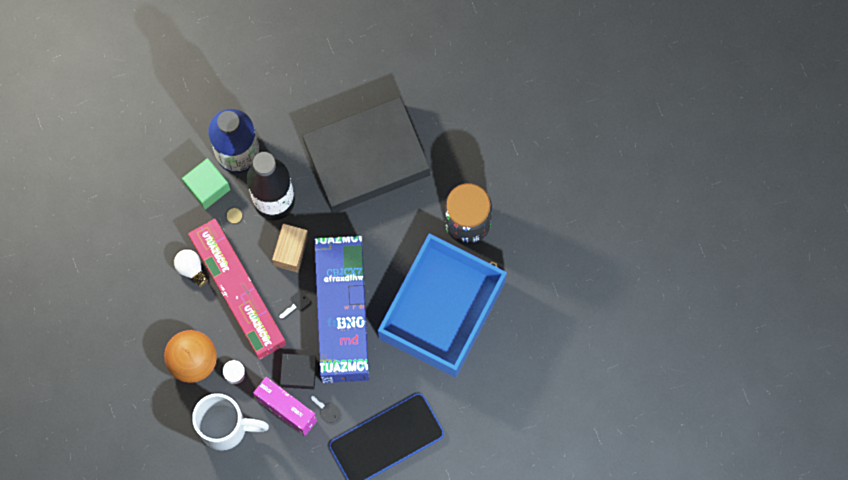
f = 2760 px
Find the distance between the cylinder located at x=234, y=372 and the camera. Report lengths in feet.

12.9 ft.

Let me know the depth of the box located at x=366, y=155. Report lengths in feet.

13.0 ft.

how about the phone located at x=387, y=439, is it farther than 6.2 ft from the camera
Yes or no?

Yes.

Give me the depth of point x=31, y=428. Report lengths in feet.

12.9 ft.

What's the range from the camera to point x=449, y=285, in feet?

13.0 ft.

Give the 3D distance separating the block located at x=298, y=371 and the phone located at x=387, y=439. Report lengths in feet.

0.5 ft.

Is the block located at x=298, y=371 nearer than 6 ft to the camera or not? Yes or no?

No.

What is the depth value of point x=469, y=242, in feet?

13.0 ft.

